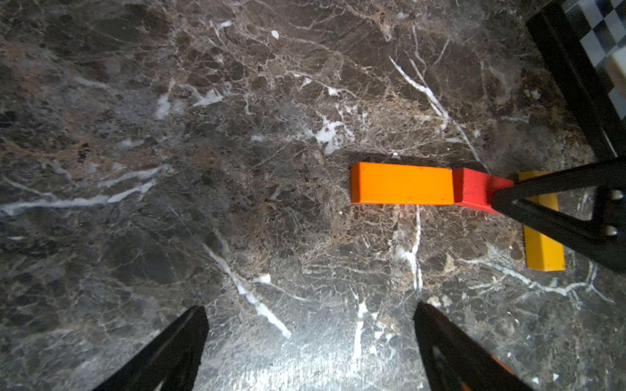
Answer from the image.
**Question:** Given 300 millimetres, is point (x=60, y=46) nearer the camera than that?
**Answer:** yes

**Question:** Depth check: is point (x=239, y=364) in front of point (x=416, y=322) from the camera's point of view?
**Answer:** no

**Question:** What's the distance from my viewpoint to point (x=432, y=368)?
**Answer:** 83 millimetres

**Question:** Say the depth of point (x=316, y=323).
**Answer:** 158 millimetres

**Question:** Is point (x=144, y=45) farther from the camera than point (x=162, y=358), or is it the other way around?
**Answer:** point (x=144, y=45)

